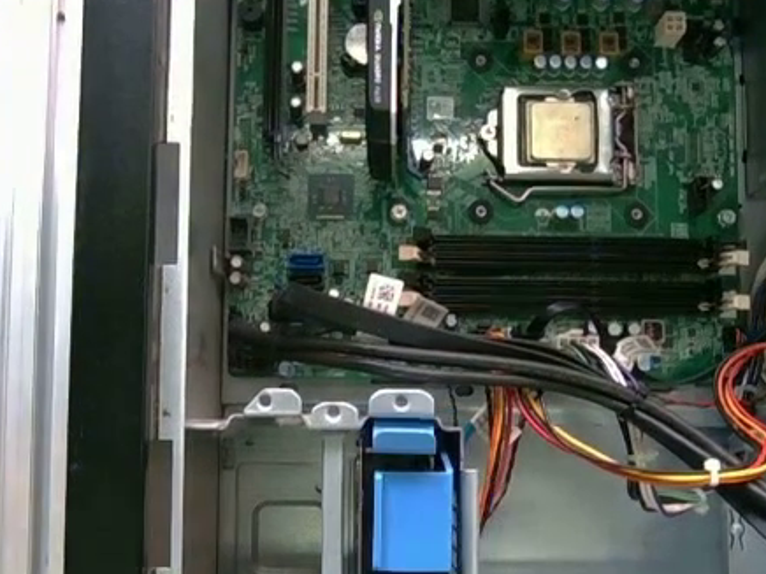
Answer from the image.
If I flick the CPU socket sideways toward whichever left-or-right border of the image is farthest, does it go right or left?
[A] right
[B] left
B
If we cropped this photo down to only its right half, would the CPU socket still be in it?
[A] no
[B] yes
B
